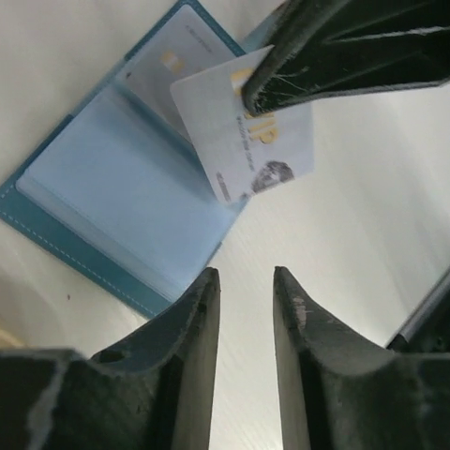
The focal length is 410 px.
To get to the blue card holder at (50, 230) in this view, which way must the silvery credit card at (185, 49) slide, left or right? Left.
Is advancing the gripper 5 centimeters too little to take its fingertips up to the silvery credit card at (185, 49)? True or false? True.
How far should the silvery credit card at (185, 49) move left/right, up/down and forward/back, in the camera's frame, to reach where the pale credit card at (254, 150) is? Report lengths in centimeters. 3.7 centimeters to the right, 6.0 centimeters down and 2.9 centimeters back.
